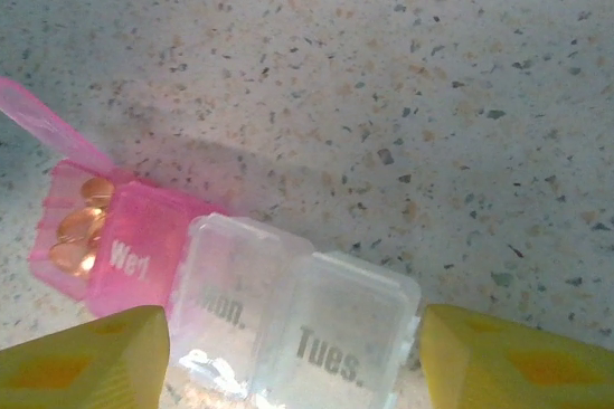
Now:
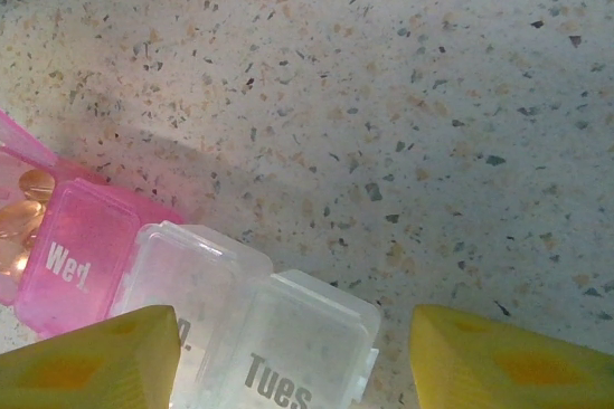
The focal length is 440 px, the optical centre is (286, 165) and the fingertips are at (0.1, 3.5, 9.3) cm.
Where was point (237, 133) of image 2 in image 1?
[258, 118]
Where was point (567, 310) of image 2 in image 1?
[578, 246]
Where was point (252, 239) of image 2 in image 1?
[279, 213]
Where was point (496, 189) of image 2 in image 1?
[499, 140]
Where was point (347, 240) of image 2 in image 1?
[365, 204]
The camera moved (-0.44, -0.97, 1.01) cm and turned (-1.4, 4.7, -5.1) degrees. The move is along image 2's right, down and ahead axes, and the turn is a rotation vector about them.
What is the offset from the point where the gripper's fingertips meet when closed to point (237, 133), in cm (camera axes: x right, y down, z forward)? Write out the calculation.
Same point in image 1: (258, 118)
Lens distortion: small
Corrected for the turn = (258, 118) rotated by (1.4, -4.7, 5.1) degrees = (226, 103)
Shift in y = 103 − 133 = -30 px
Pixels from centre = 103 − 165 = -62 px
Depth = (focal length × move down − pixels from centre × move ahead) / shift = (440 × (-0.97) − (-62) × 1.01) / (-30) = (-426.8 − (-62.62)) / (-30) = -364.18 / (-30) = 12.1 cm
Right of the camera = (x − centre x) × depth / focal length = (237 − 286) × 12.1 / 440 = -1.3 cm
Down from the camera = (y − centre y) × depth / focal length = (133 − 165) × 12.1 / 440 = -0.9 cm
From the fingertips = (right, down, depth) − fingertips = (-1.3, -0.9, 12.1) − (0.1, 3.5, 9.3) = (-1.4, -4.4, 2.8) cm
Would closing now pinch that exact spot? no
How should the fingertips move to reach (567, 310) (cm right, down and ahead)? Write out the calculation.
Same point in image 1: (578, 246)
Lens distortion: small
Corrected for the turn = (578, 246) rotated by (1.4, -4.7, 5.1) degrees = (520, 254)
Shift in y = 254 − 310 = -56 px
Pixels from centre = 254 − 165 = 89 px
Depth = (focal length × move down − pixels from centre × move ahead) / shift = (440 × (-0.97) − 89 × 1.01) / (-56) = (-426.8 − 89.89) / (-56) = -516.69 / (-56) = 9.2 cm
Right of the camera = (x − centre x) × depth / focal length = (567 − 286) × 9.2 / 440 = 5.9 cm
Down from the camera = (y − centre y) × depth / focal length = (310 − 165) × 9.2 / 440 = 3.0 cm
From the fingertips = (right, down, depth) − fingertips = (5.9, 3.0, 9.2) − (0.1, 3.5, 9.3) = (5.8, -0.5, -0.1) cm
Would closing now pinch that exact spot? no
